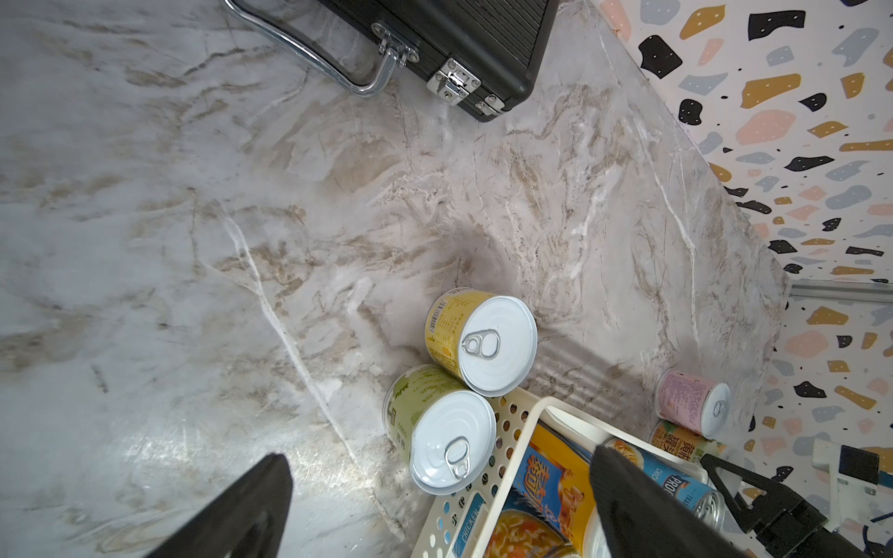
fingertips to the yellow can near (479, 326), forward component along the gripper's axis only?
About 13.5 cm, forward only.

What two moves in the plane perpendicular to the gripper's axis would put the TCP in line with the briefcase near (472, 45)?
In the gripper frame, pointing the fingers straight at the briefcase near (472, 45) calls for a shift of 2.1 cm to the right and 12.9 cm up.

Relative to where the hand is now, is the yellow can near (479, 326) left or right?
Pretty sure it's right.

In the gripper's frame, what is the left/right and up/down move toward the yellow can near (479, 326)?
Move 2.9 cm to the right and 4.0 cm down.

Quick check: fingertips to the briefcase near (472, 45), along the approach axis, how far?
18.8 cm along the approach axis.

